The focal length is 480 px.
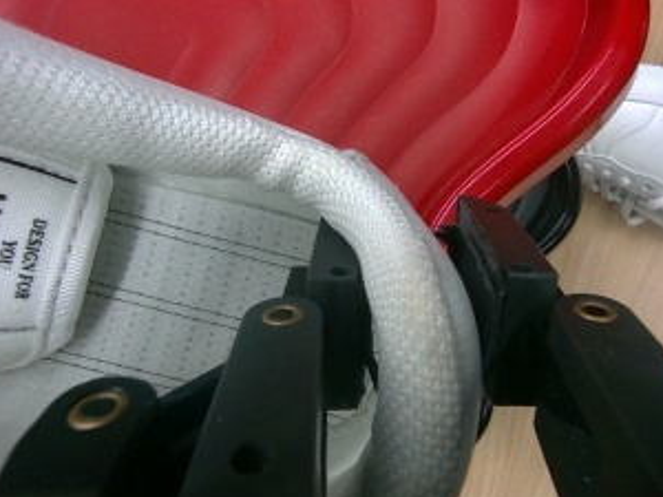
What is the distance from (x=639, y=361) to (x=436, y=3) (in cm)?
14.2

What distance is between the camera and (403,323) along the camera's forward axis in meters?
0.08

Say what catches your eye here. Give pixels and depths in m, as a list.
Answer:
- rack (414, 98): 0.165 m

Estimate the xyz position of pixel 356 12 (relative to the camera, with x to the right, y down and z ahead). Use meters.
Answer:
(0.009, -0.083, 0.167)

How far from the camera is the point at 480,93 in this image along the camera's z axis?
161 millimetres

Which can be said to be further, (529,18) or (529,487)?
(529,487)

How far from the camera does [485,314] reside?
0.09m

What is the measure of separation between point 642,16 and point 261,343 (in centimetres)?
16.0

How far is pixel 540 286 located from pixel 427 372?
0.92 inches

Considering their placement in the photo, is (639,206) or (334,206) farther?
(639,206)

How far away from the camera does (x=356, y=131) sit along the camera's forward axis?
0.17m

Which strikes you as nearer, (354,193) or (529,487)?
(354,193)

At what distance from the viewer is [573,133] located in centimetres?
15.0

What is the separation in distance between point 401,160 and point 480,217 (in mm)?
76

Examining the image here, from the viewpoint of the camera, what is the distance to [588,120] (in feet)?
0.49

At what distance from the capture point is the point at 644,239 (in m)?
0.40

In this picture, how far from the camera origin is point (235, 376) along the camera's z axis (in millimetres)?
64

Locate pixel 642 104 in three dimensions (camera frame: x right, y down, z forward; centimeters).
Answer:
(22.9, -10.6, 33.0)
